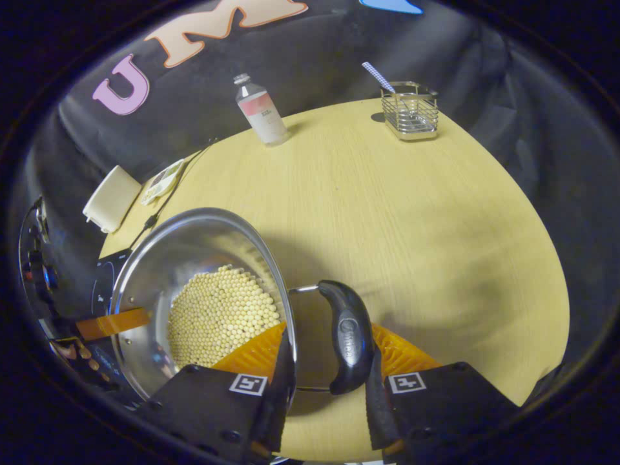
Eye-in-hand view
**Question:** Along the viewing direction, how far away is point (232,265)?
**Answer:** about 22.5 cm

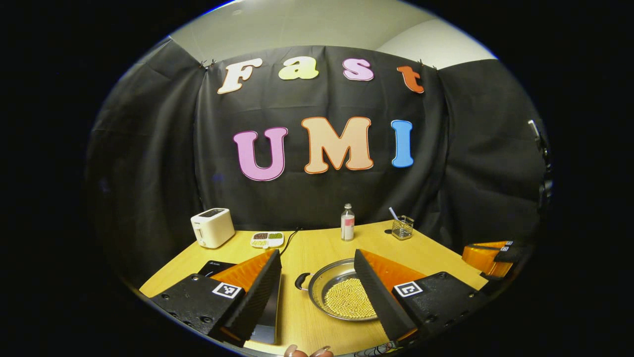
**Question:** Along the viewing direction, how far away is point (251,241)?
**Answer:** about 64.2 cm

